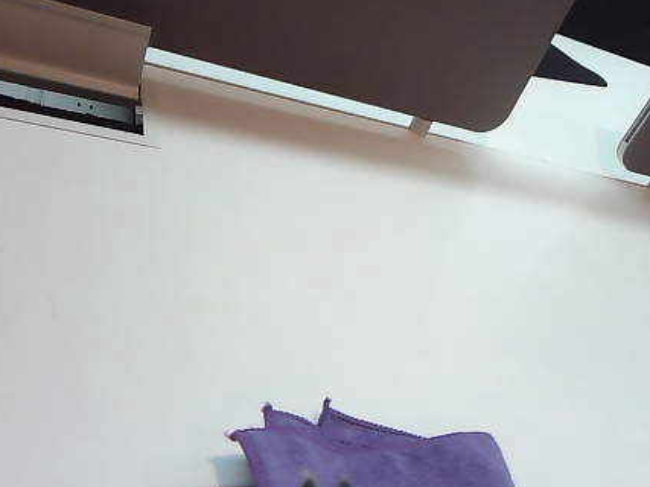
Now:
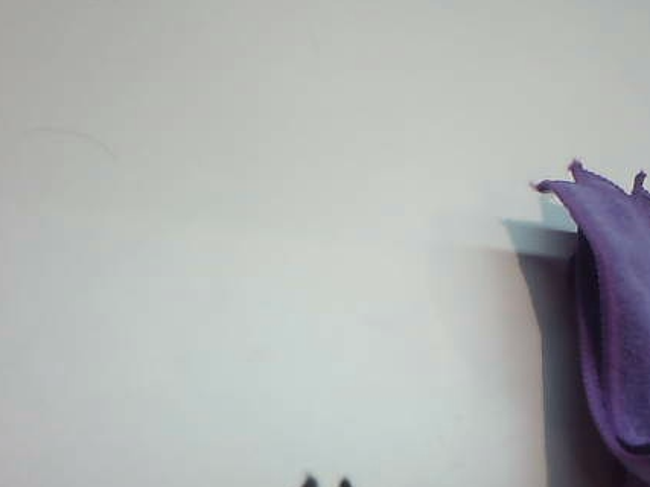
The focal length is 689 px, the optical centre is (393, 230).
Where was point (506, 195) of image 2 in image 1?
[217, 432]
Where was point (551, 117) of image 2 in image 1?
[267, 346]
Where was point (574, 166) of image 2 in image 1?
[266, 408]
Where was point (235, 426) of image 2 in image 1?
out of view
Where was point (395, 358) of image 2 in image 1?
out of view
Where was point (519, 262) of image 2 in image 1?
out of view
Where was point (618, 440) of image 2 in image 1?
out of view
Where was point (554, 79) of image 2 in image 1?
[273, 308]
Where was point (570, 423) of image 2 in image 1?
out of view
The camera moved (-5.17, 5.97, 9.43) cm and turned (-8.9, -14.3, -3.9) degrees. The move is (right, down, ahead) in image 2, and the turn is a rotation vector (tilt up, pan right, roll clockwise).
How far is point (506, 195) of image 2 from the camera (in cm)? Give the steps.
Match in image 1: (217, 432)
Lens distortion: small
With the camera's turn undone = (217, 432) rotated by (8.9, 14.3, 3.9) degrees = (387, 309)
Disparity in x = 387 - 506 = -119 px
Pixels from centre = 387 - 393 = -6 px
Depth = (focal length × move right - pixels from centre × move ahead) / disparity = (689 × (-5.17) - (-6) × 9.43) / (-119) = (-3562.13 - (-56.58)) / (-119) = -3505.55 / (-119) = 29.5 cm
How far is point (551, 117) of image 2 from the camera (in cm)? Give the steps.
Match in image 1: (267, 346)
Lens distortion: small
With the camera's turn undone = (267, 346) rotated by (8.9, 14.3, 3.9) degrees = (437, 234)
Disparity in y = 234 - 117 = 117 px
Pixels from centre = 234 - 230 = 4 px
Depth = (focal length × move down - pixels from centre × move ahead) / disparity = (689 × 5.97 - 4 × 9.43) / 117 = (4113.33 - 37.72) / 117 = 4075.61 / 117 = 34.8 cm
